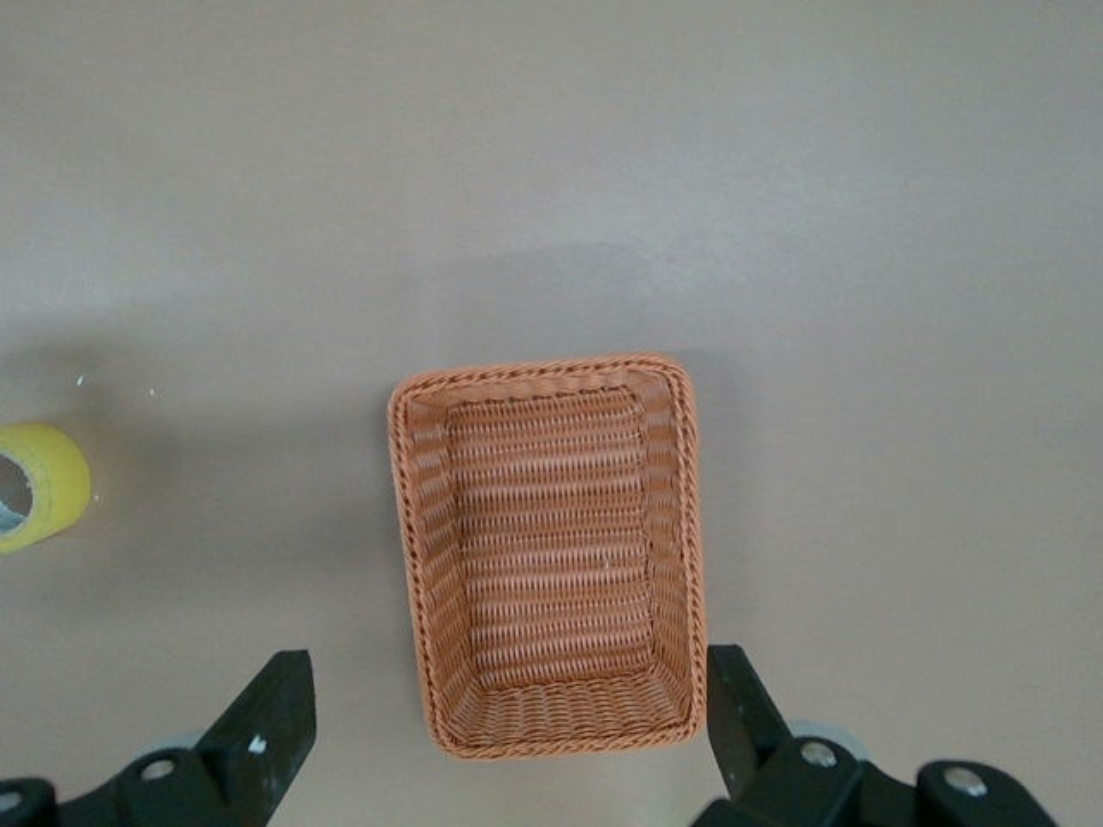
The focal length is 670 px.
Question: distance from camera to the tape at column 43, row 469, in cm? Reply in plain English.
Answer: Its depth is about 56.8 cm.

Question: Could you tell me the width of the basket at column 545, row 474, in cm? Reply in plain English.
Answer: Around 23.7 cm, I'd say.

